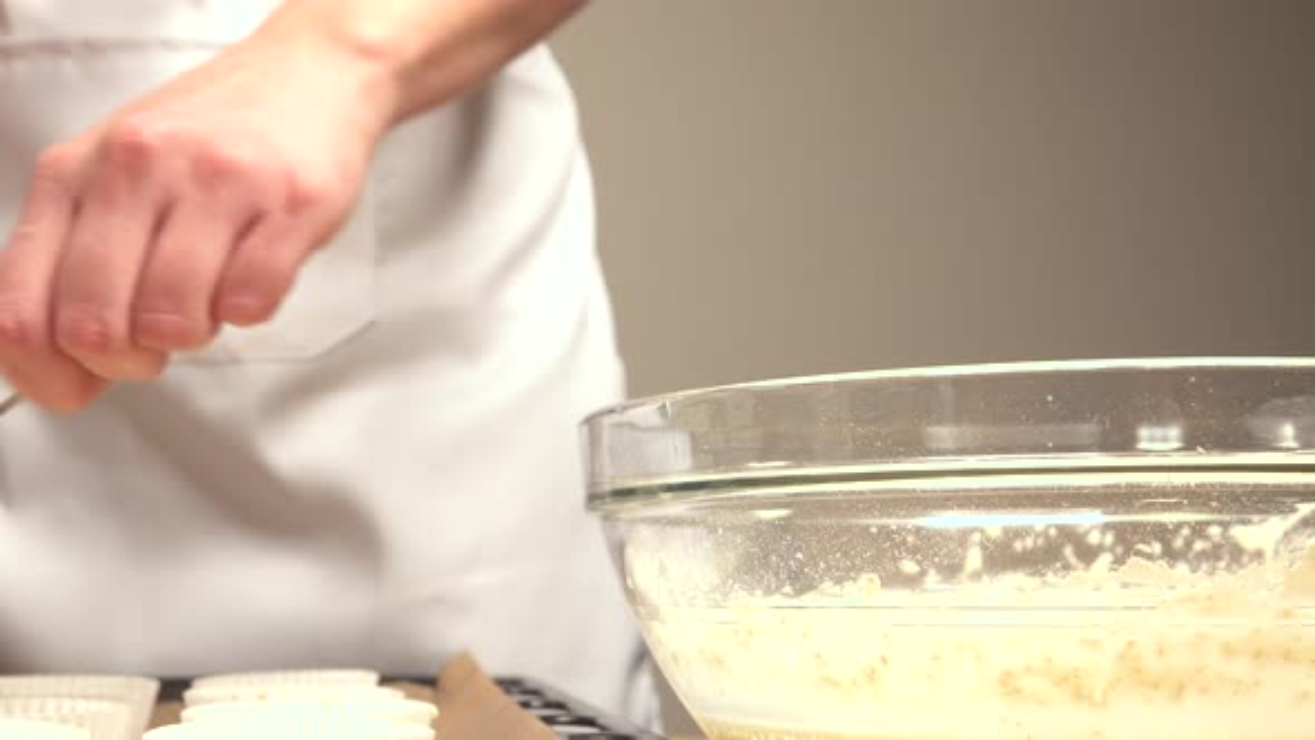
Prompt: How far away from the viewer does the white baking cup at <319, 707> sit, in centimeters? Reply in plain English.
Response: Close to 67.9 cm.

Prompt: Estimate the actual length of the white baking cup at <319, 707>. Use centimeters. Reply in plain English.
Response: Estimated 6.8 cm.

